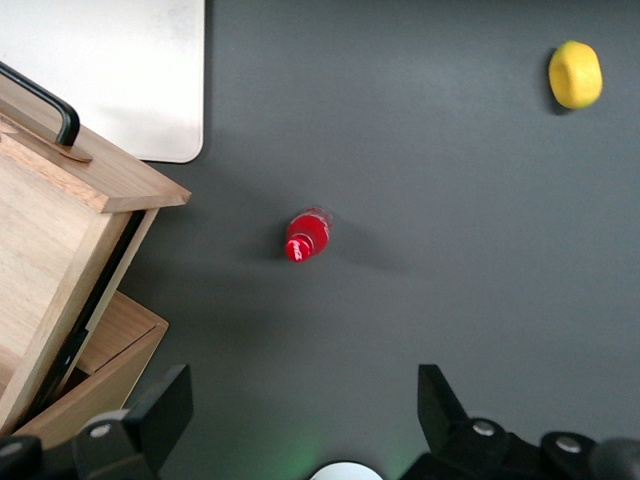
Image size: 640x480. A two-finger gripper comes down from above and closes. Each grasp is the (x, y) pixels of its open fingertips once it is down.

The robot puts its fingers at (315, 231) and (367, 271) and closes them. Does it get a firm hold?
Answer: No

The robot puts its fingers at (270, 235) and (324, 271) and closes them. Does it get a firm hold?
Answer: Yes

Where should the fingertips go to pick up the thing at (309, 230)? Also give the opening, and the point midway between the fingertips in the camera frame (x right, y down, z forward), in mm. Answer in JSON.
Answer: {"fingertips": [[296, 213], [317, 272]], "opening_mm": 75, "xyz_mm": [-21, 3, 455]}

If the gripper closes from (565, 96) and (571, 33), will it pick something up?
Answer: No

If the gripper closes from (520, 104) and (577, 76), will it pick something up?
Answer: No

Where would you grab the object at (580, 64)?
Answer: [[568, 112], [584, 42]]

